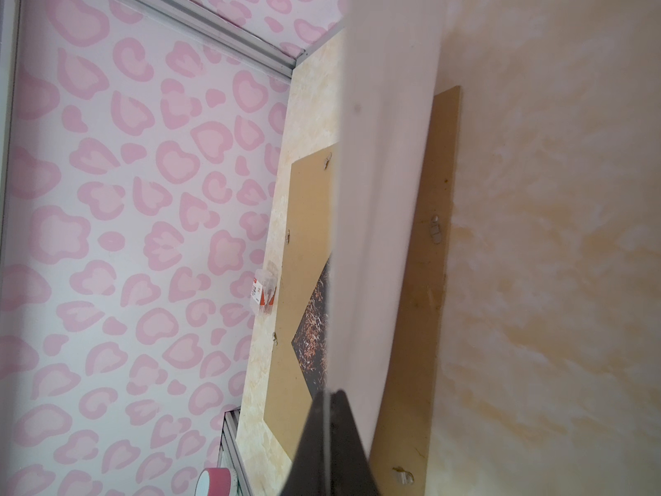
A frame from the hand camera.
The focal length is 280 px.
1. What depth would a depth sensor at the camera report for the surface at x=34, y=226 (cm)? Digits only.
42.6
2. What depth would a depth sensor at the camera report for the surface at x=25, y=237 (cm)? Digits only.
42.3
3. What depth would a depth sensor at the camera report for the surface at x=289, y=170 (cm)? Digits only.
48.7
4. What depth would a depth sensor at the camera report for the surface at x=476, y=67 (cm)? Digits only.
21.7
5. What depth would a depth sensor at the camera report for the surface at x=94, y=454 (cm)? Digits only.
51.8
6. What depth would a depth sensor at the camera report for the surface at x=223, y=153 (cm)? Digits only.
55.5
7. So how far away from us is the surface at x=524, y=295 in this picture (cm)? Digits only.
17.4
